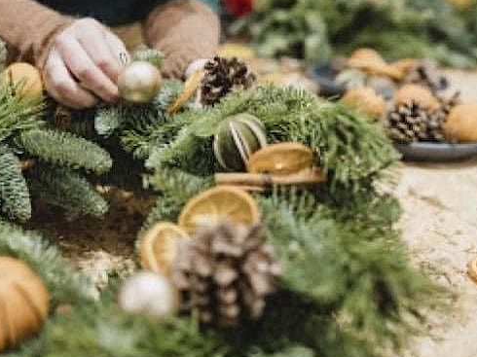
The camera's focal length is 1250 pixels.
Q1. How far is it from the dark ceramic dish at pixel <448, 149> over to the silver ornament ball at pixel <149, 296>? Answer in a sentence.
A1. The direct distance between the dark ceramic dish at pixel <448, 149> and the silver ornament ball at pixel <149, 296> works out to 67 cm.

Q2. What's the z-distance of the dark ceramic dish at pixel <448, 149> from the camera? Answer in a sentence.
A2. From the viewpoint of this photo, the dark ceramic dish at pixel <448, 149> is 144 cm away.

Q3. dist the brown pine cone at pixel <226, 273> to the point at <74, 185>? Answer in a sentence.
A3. The estimated distance from the point at <74, 185> to the brown pine cone at pixel <226, 273> is 34 cm.

